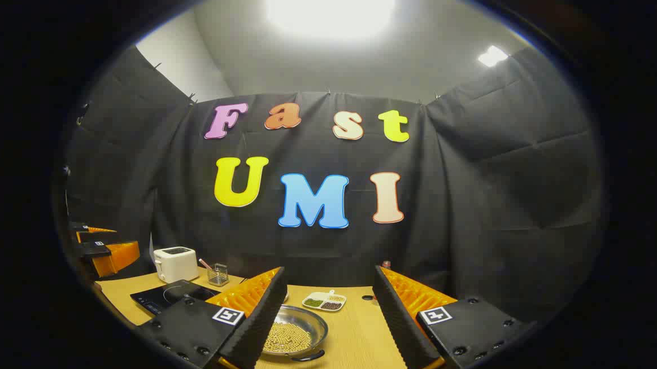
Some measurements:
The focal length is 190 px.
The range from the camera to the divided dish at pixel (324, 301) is 58.7 centimeters.
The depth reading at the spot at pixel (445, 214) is 79.7 centimeters.
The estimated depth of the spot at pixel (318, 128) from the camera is 106.5 centimeters.
